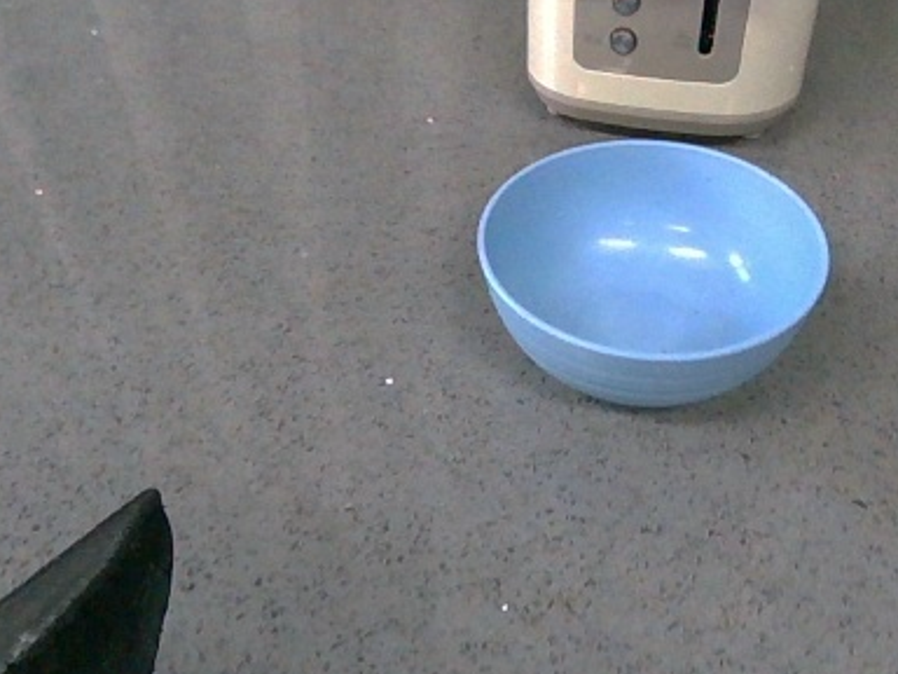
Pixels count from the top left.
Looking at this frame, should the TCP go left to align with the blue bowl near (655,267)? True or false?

False.

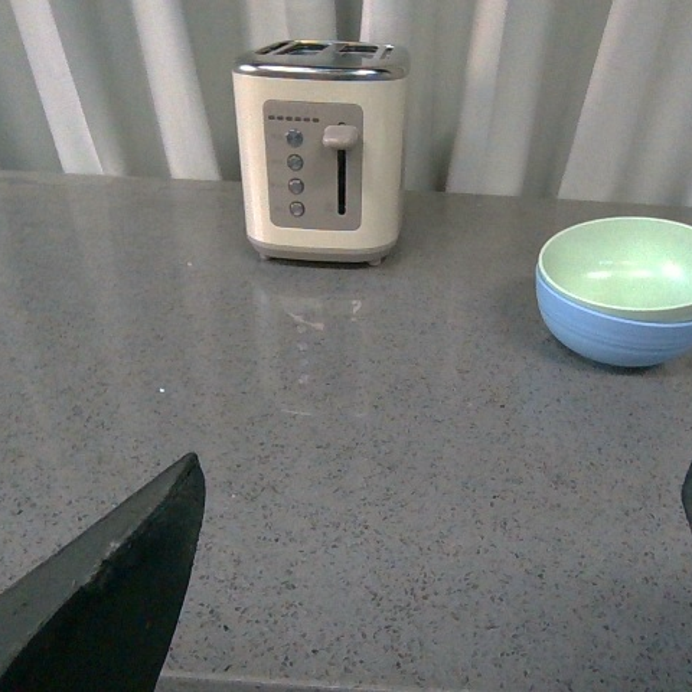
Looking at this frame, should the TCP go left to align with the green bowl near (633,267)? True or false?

False.

